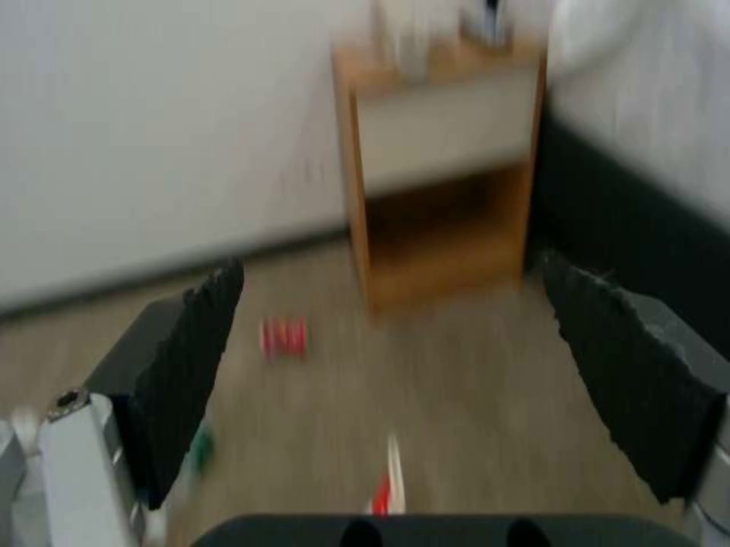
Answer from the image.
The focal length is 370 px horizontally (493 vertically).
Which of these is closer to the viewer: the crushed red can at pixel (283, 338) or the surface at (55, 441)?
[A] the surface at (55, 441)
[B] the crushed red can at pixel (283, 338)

A

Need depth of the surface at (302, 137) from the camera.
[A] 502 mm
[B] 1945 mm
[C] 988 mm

C

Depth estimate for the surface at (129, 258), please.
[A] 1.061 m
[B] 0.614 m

A

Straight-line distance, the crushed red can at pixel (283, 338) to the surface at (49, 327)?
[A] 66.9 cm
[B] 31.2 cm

A

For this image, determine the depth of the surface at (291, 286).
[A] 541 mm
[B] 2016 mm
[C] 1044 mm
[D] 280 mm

C

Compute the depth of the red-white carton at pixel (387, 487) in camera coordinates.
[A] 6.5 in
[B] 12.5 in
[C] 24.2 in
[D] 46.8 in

C

